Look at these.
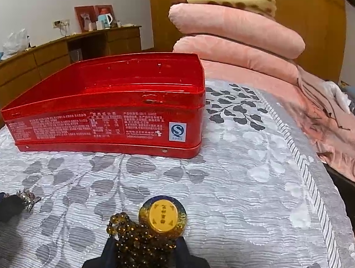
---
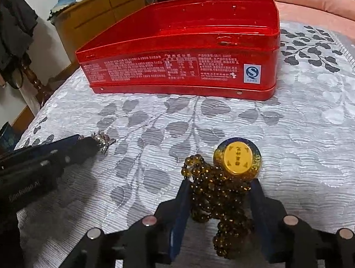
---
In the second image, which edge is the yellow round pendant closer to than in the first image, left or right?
right

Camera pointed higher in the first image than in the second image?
yes

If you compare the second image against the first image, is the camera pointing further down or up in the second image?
down

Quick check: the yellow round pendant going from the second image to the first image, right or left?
left

